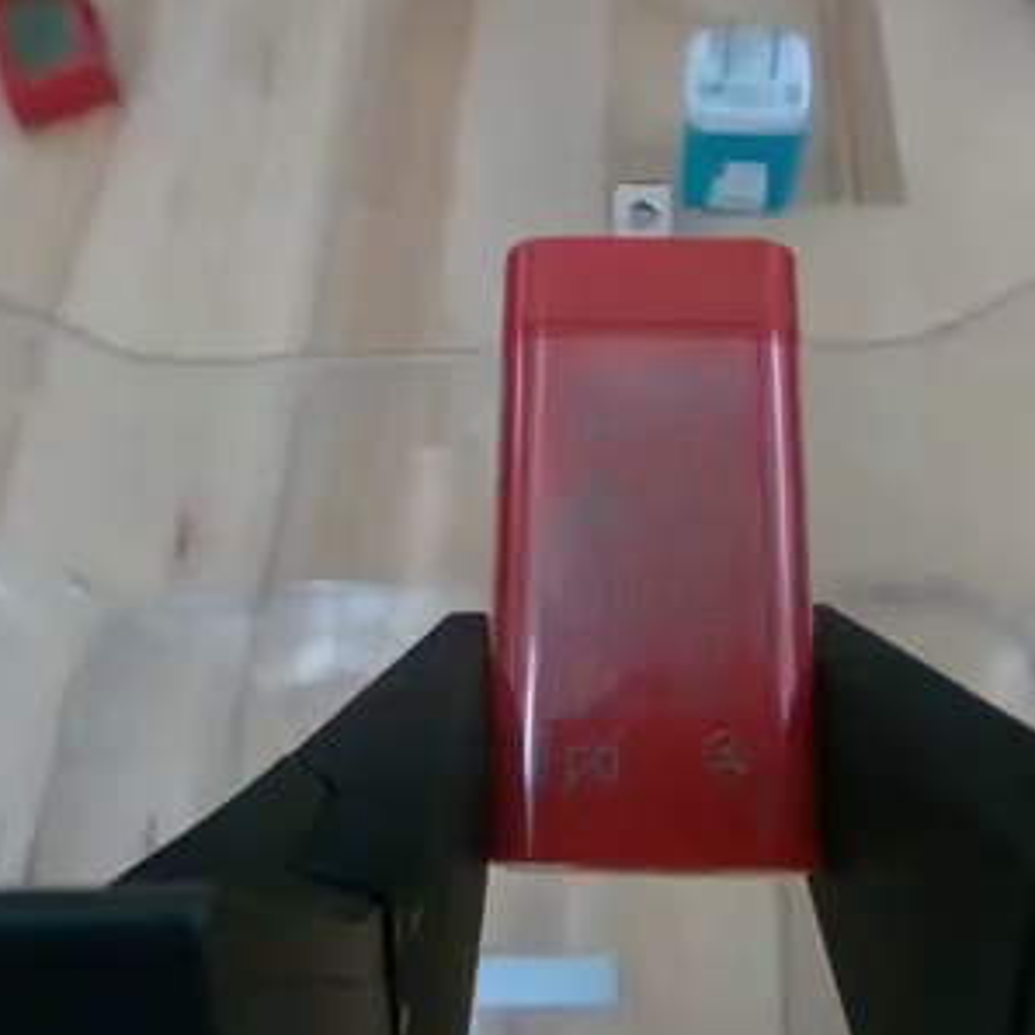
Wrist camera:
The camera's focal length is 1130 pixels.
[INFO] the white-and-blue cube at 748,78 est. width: 3.3 centimetres.
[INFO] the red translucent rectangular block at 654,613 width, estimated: 2.6 centimetres.
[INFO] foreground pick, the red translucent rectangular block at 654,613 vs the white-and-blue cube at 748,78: The red translucent rectangular block.
